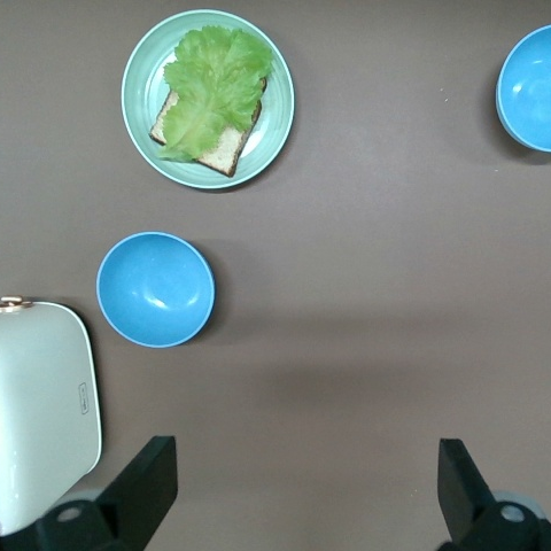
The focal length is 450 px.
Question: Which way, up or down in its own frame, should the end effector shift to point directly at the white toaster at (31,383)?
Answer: It's down.

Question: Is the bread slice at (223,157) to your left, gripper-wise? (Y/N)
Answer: Y.

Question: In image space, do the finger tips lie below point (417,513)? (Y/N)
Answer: N.

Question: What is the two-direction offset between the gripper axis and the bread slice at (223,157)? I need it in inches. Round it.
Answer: Go 5 in to the left and 7 in up.

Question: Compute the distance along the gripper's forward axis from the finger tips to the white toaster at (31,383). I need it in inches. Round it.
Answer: The white toaster at (31,383) is 11 in ahead.

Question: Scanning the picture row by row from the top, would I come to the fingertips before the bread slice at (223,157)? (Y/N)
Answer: N.

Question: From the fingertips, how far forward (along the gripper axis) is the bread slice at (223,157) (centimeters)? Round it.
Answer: I'd say 37 cm.

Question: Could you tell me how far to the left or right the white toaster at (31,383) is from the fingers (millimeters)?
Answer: Should be 303 mm to the left.

